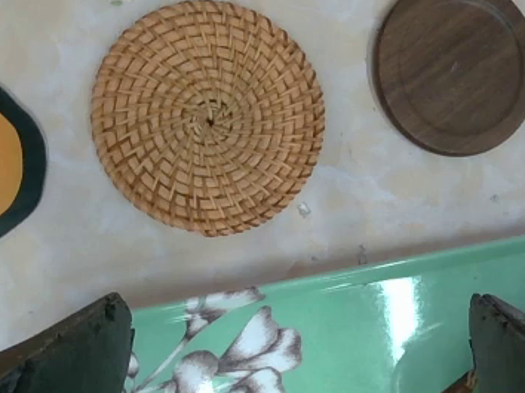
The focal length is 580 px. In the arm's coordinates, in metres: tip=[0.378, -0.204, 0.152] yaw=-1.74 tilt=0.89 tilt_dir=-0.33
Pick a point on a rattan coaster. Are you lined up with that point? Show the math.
Rattan coaster: pixel (208, 110)
Where the gripper would land, going straight down: (249, 277)
Gap right in the image: about -0.020 m
Gap up in the image: about 0.078 m
Image right, in the arm's axes = (cos(yaw), sin(yaw)) = (cos(-1.74), sin(-1.74)) = (-0.168, -0.986)
Image up, in the arm's axes = (-sin(yaw), cos(yaw)) = (0.986, -0.168)
Move = gap right * image right + gap up * image up = -0.020 * (-0.168, -0.986) + 0.078 * (0.986, -0.168) = (0.080, 0.007) m
New position = tip + move = (0.378, -0.204) + (0.080, 0.007) = (0.458, -0.197) m
Length of the move = sqrt(0.080^2 + 0.007^2) = 0.080 m
Lined up (within 0.02 m)? 0.080 >= 0.02, so no
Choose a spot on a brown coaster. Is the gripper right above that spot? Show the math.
Brown coaster: pixel (456, 49)
Where the gripper would land, going straight down: (249, 277)
Gap right in the image: about 0.102 m
Gap up in the image: about 0.113 m
Image right, in the arm's axes = (cos(yaw), sin(yaw)) = (cos(-1.74), sin(-1.74)) = (-0.168, -0.986)
Image up, in the arm's axes = (-sin(yaw), cos(yaw)) = (0.986, -0.168)
Move = gap right * image right + gap up * image up = 0.102 * (-0.168, -0.986) + 0.113 * (0.986, -0.168) = (0.094, -0.120) m
New position = tip + move = (0.378, -0.204) + (0.094, -0.120) = (0.472, -0.324) m
Length of the move = sqrt(0.094^2 + (-0.120)^2) = 0.152 m
Lined up (within 0.02 m)? 0.152 >= 0.02, so no
